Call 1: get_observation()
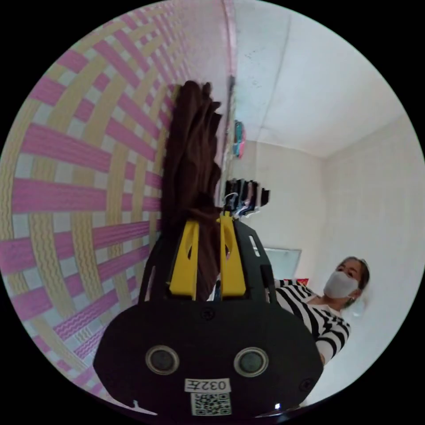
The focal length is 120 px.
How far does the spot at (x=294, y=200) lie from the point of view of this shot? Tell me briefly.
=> The camera is 2.35 m from the spot at (x=294, y=200).
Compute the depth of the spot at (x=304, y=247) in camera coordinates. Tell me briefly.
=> About 2.44 m.
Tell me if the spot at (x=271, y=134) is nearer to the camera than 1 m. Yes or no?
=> no
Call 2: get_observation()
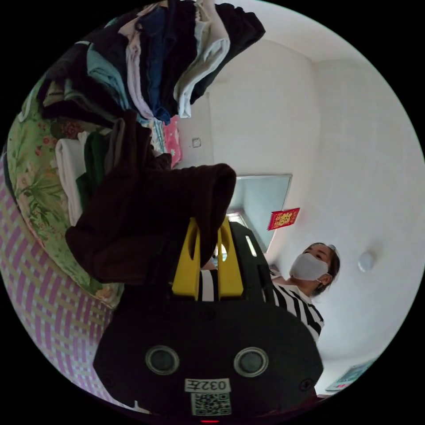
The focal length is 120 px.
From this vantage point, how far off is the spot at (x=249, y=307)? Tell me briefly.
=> 0.05 m, roughly.
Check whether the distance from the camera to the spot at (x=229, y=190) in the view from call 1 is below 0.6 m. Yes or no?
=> no
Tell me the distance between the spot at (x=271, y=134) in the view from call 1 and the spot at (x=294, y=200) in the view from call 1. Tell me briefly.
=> roughly 1.46 m
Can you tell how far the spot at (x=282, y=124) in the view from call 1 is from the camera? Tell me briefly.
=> 1.58 m or so.
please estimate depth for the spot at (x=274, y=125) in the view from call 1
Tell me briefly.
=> Approximately 1.65 m.
